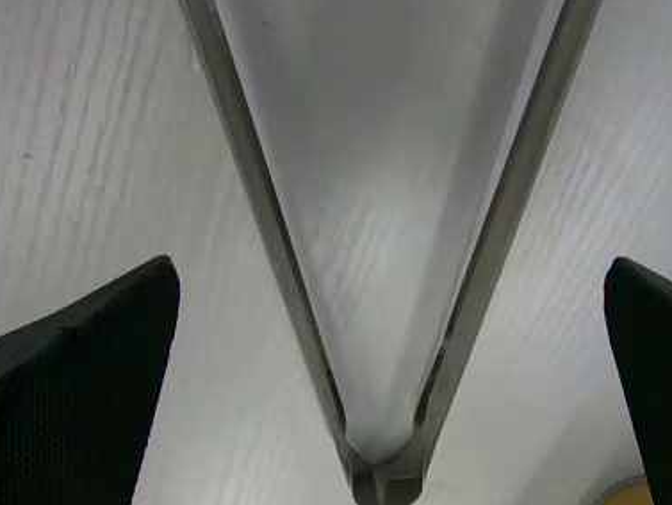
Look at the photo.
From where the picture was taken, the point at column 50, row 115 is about 19 cm away.
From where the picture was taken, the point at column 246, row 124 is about 19 cm away.
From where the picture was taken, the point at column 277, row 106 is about 19 cm away.
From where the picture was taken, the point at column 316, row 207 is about 20 cm away.
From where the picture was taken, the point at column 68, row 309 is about 12 cm away.
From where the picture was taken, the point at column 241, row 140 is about 19 cm away.
